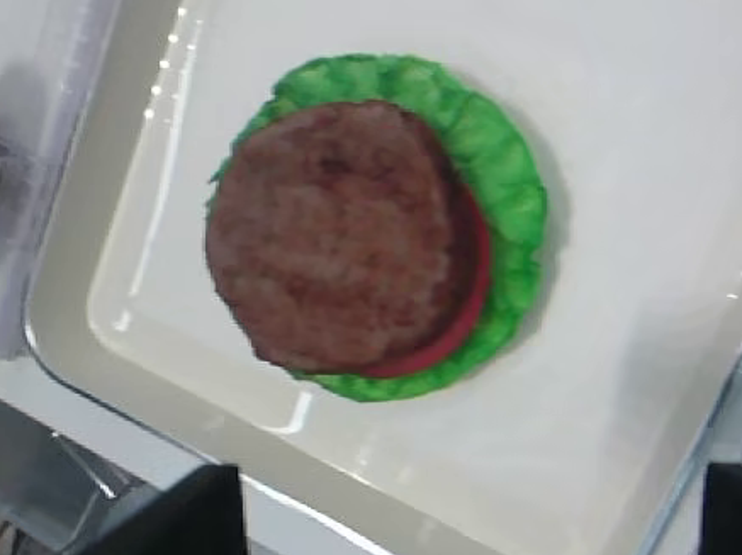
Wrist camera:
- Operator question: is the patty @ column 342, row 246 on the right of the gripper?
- no
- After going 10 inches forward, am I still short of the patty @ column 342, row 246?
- no
